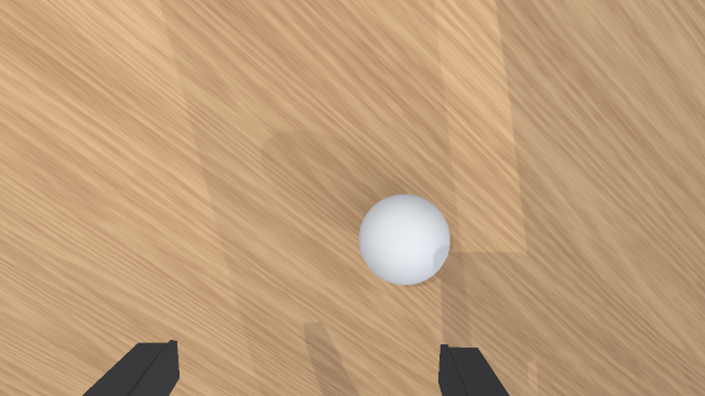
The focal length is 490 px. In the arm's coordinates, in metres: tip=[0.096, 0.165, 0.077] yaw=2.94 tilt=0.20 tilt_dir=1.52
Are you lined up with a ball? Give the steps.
Ball: at (404, 239)
Going straight down, the gripper lands at: (323, 178)
Offset right in the picture ≈ 0.034 m
Offset up in the picture ≈ -0.011 m
Picture right, in the arm's axes = (cos(yaw), sin(yaw)) = (cos(2.94), sin(2.94)) = (-0.980, 0.200)
Picture up, in the arm's axes = (-sin(yaw), cos(yaw)) = (-0.200, -0.980)
Move = offset right * picture right + offset up * picture up = 0.034 * (-0.980, 0.200) + (-0.011) * (-0.200, -0.980) = (-0.031, 0.018) m
Target = tip + move = (0.096, 0.165) + (-0.031, 0.018) = (0.065, 0.183) m
Length of the move = sqrt((-0.031)^2 + 0.018^2) = 0.036 m
Lined up (within 0.02 m)? 0.036 >= 0.02, so no
